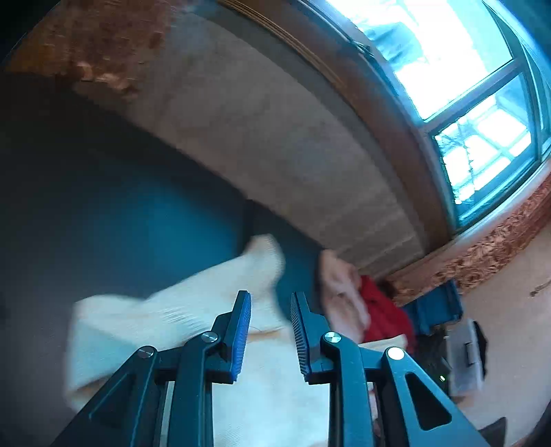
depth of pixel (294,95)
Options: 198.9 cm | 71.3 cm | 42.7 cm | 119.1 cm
42.7 cm

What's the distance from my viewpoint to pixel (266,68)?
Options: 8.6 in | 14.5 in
14.5 in

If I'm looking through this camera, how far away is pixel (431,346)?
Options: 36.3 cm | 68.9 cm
68.9 cm

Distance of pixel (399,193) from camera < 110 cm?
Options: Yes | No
Yes

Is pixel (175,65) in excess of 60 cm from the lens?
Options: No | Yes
No

